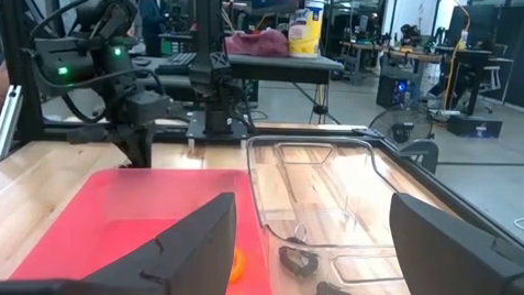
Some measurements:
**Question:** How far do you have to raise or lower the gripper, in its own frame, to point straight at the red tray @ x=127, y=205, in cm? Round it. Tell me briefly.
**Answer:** Shift 17 cm down.

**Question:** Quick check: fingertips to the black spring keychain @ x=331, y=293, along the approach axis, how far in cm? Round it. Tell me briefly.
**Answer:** Roughly 19 cm ahead of the tips.

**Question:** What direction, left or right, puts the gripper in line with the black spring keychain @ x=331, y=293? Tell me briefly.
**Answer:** Going by the photo, right.

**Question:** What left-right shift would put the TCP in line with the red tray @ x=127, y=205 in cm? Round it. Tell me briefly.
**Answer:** For the red tray @ x=127, y=205: 20 cm left.

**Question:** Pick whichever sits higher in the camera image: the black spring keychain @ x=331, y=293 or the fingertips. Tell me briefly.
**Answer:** In the camera image, the fingertips appear higher than the black spring keychain @ x=331, y=293.

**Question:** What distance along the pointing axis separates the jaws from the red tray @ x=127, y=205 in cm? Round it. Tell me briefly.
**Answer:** Estimated 29 cm.

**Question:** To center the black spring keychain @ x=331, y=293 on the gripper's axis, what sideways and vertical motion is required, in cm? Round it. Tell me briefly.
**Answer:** You'd move 4 cm right and 21 cm down.

